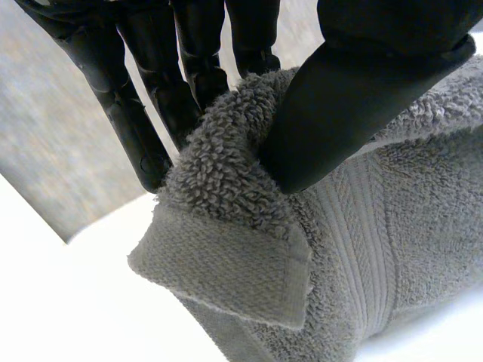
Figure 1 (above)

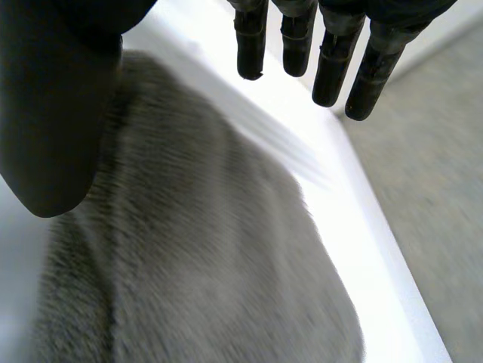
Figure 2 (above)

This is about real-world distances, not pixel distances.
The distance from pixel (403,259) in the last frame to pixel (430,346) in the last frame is seven inches.
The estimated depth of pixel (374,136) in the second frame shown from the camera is thirty-one inches.
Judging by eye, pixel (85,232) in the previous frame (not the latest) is twenty-nine inches from the camera.
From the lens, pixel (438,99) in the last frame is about twenty-eight inches away.
